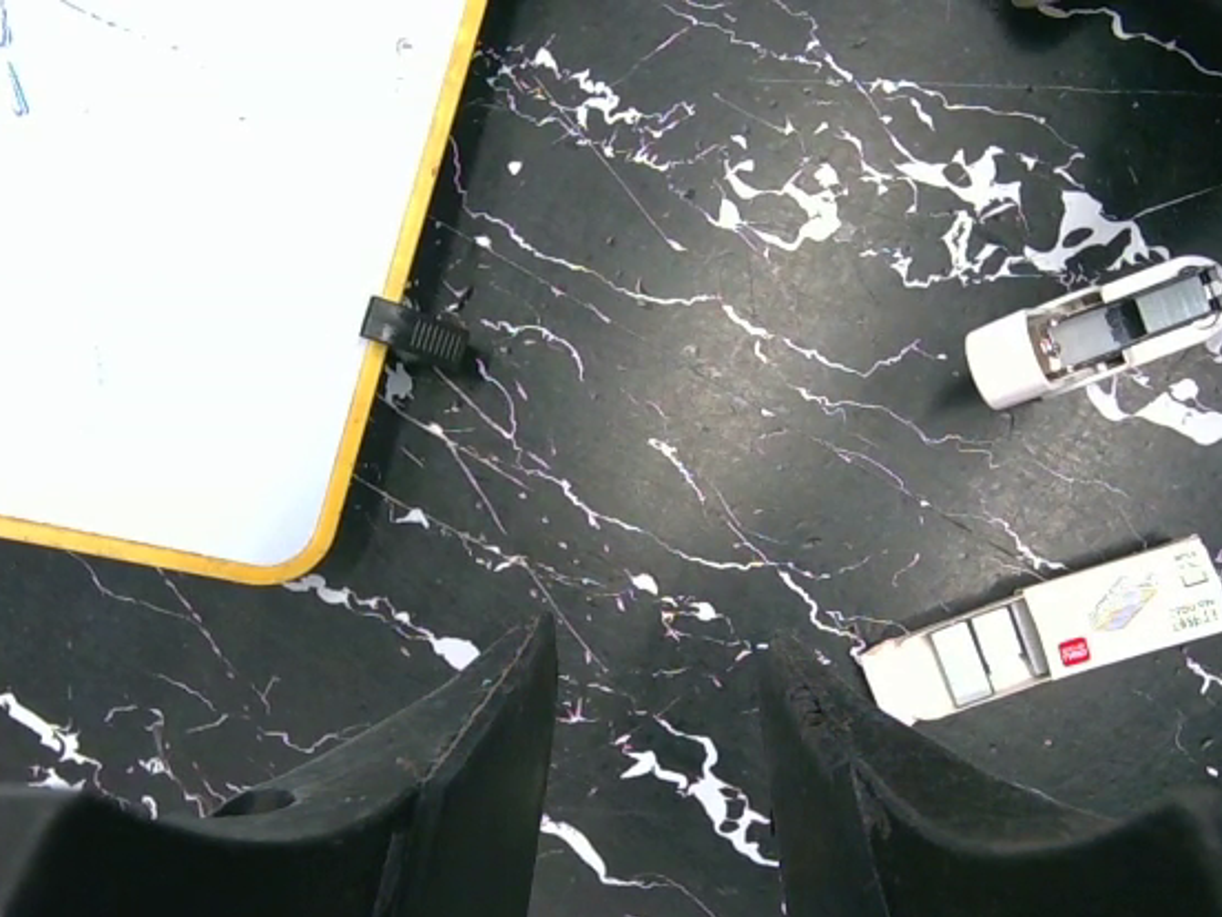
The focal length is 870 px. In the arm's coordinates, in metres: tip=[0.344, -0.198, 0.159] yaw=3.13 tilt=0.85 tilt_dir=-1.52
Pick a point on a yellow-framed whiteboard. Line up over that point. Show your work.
Yellow-framed whiteboard: pixel (200, 171)
Going straight down, the gripper lands at: (690, 582)
Gap right in the picture ≈ -0.134 m
Gap up in the picture ≈ 0.118 m
Picture right, in the arm's axes = (cos(yaw), sin(yaw)) = (cos(3.13), sin(3.13)) = (-1.000, 0.012)
Picture up, in the arm's axes = (-sin(yaw), cos(yaw)) = (-0.012, -1.000)
Move = gap right × picture right + gap up × picture up = -0.134 × (-1.000, 0.012) + 0.118 × (-0.012, -1.000) = (0.133, -0.120) m
Target = tip + move = (0.344, -0.198) + (0.133, -0.120) = (0.477, -0.318) m
Length of the move = √(0.133² + (-0.120)²) = 0.179 m
Lined up before moving (within 0.02 m)? 0.179 ≥ 0.02, so no
